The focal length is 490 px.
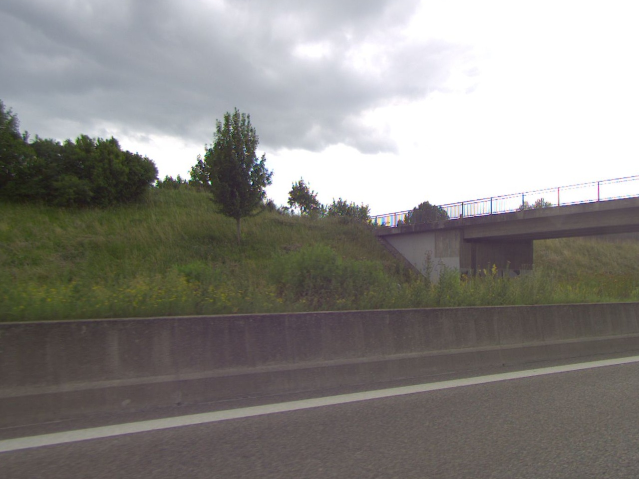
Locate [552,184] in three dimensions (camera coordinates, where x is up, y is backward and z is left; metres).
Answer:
(3.48, -31.66, -15.34)

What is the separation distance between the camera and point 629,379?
634 centimetres

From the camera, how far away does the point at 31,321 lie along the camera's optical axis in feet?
16.1

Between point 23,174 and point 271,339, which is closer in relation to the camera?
point 271,339

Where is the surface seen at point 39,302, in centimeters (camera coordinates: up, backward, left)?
(-64, -534, 295)

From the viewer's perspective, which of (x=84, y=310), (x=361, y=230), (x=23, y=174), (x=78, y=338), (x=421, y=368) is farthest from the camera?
(x=361, y=230)

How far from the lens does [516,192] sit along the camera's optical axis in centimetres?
3345

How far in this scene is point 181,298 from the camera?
6.21 metres

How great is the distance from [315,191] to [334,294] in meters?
72.5

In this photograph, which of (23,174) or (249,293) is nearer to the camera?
(249,293)

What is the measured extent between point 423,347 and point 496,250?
35646 millimetres

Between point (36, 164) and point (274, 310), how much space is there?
36.5 metres

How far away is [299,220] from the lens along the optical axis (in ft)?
141

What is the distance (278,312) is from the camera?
20.0ft

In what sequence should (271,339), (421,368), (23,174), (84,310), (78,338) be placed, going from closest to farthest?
(78,338)
(84,310)
(271,339)
(421,368)
(23,174)

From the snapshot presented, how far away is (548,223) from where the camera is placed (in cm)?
3265

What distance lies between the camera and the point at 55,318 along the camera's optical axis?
529 cm

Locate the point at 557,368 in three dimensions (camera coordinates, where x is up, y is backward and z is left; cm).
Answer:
(-185, -706, -355)

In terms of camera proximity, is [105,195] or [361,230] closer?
[105,195]

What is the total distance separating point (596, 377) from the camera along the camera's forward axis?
6467 millimetres

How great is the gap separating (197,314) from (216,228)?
33727 mm

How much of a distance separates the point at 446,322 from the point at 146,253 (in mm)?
28489

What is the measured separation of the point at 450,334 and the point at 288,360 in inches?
104
